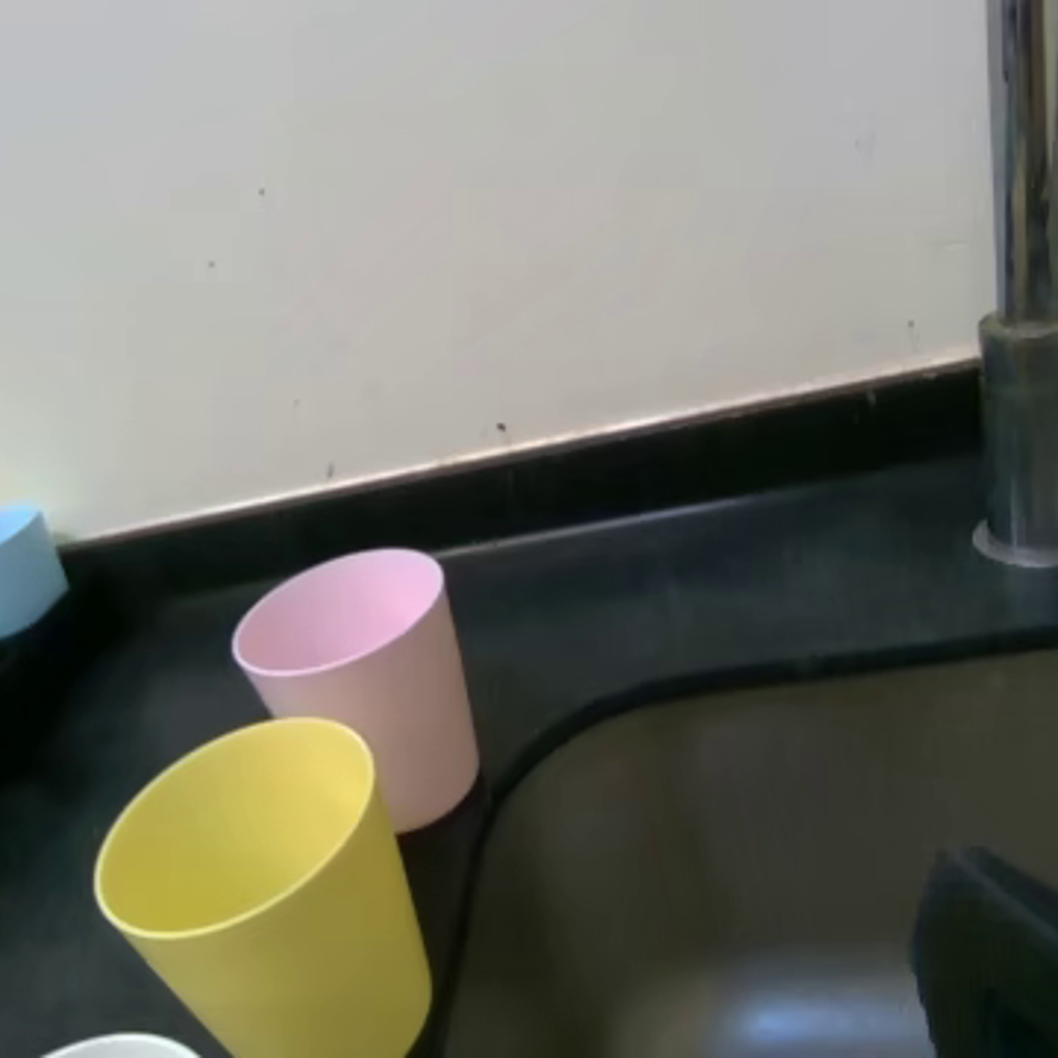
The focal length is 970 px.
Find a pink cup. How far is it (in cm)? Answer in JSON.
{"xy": [345, 621], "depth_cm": 35.9}
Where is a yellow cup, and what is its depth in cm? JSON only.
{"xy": [248, 871], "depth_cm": 28.2}
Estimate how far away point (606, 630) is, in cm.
42.3
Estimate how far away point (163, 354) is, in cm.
52.0
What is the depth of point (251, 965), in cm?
22.6
